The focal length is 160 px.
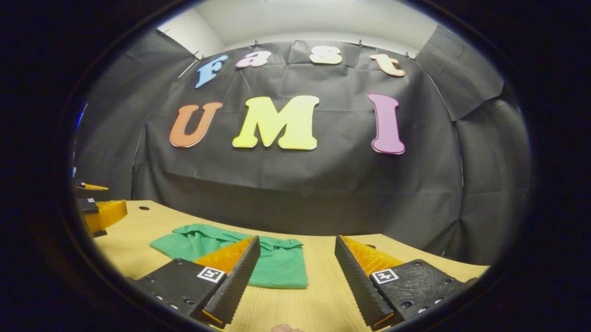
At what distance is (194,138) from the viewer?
0.620 meters

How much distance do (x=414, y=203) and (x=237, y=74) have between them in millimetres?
1200

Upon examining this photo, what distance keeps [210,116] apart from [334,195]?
71.1 cm

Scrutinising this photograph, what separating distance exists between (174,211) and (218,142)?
424 mm

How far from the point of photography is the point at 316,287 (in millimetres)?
200

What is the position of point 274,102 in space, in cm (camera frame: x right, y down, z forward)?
(-9.8, -33.3, 65.3)

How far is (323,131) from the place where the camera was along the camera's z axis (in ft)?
1.895

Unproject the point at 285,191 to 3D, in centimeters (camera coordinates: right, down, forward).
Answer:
(-3.7, 10.5, 54.1)

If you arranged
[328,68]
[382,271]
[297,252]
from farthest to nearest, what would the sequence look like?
1. [328,68]
2. [297,252]
3. [382,271]

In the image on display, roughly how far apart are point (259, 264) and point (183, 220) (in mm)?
400

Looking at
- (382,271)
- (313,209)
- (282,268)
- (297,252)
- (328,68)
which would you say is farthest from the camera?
(328,68)

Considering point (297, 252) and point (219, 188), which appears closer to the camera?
point (297, 252)

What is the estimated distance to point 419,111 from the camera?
0.531 meters

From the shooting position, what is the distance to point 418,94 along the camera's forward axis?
1.781 feet

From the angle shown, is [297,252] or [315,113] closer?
[297,252]

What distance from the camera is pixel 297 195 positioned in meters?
0.538

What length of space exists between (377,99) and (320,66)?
403 mm

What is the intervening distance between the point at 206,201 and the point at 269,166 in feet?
1.082

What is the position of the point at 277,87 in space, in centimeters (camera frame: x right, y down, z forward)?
(-9.5, -44.6, 67.6)

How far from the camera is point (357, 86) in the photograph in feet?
2.058

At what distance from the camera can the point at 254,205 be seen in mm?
547

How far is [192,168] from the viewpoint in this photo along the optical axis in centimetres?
58.1

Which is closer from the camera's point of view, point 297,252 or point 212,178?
point 297,252
